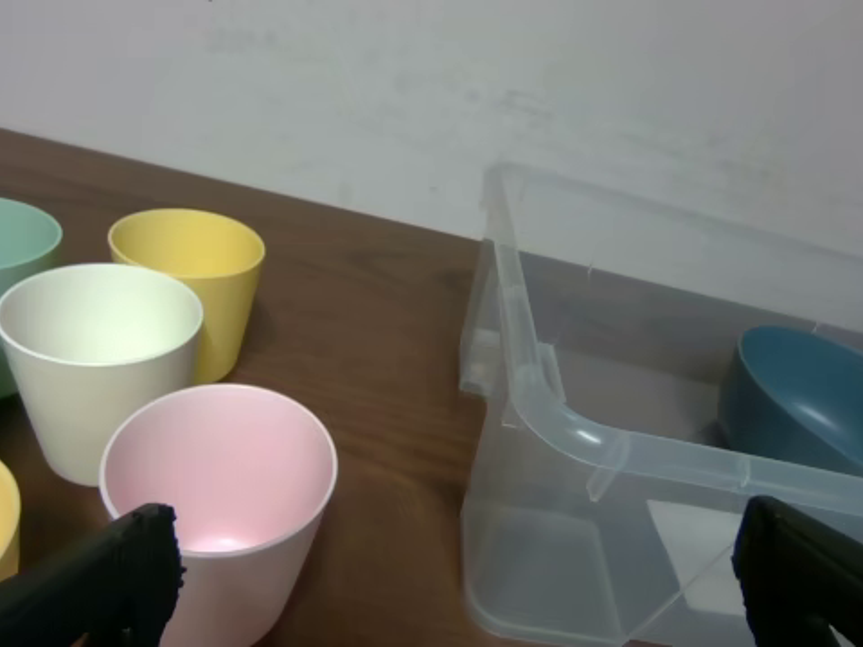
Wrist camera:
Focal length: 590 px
<question>Would moving the gripper right in the camera's view bring it closer to the pink cup?</question>
<answer>no</answer>
<question>Which side, right or left, should the arm veer to avoid clipping the pink cup?</question>
<answer>right</answer>
